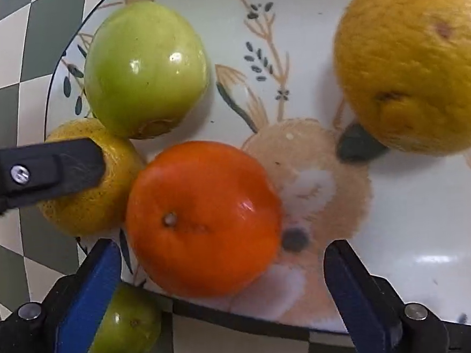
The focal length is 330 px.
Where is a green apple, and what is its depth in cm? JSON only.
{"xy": [147, 67], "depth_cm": 12.0}
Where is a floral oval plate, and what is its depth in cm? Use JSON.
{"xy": [465, 232], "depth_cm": 10.8}
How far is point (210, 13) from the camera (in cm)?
15.1
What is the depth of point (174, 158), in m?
0.119
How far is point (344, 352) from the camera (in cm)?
13.8
